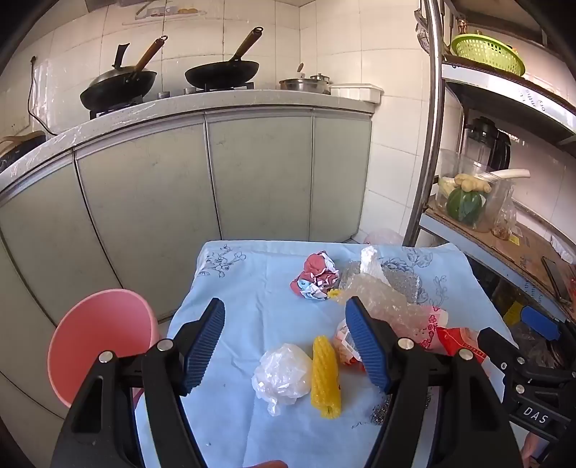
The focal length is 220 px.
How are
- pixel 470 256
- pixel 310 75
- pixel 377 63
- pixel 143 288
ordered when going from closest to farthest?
1. pixel 470 256
2. pixel 143 288
3. pixel 377 63
4. pixel 310 75

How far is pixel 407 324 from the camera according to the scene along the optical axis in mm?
164

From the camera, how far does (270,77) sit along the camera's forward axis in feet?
3.426

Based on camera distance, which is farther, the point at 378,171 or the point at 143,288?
the point at 378,171

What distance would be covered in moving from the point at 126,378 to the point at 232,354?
19.3cm

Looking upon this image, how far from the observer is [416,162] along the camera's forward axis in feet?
2.629

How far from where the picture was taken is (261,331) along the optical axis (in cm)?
26.2

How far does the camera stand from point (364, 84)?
73.1cm

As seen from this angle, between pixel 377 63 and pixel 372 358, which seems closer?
pixel 372 358

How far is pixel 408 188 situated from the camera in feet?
2.904

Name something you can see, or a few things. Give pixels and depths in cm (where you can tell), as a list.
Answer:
- yellow foam net [326, 378]
- crumpled red-and-white paper ball [317, 275]: 29.0 cm
- small table [252, 310]: 28.9 cm
- white plastic bag wad [283, 376]: 17.1 cm
- pink bin [97, 338]

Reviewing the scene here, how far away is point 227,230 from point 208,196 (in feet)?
0.480

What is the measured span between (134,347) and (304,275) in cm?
36.6

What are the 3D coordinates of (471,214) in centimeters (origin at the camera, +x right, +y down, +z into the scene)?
(44.7, -7.1, 39.3)

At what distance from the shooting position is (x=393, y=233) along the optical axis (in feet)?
3.346

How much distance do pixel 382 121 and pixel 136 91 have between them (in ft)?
3.389

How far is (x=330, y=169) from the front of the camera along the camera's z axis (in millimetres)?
891

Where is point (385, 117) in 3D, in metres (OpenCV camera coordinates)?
(0.457, -0.586, 0.829)
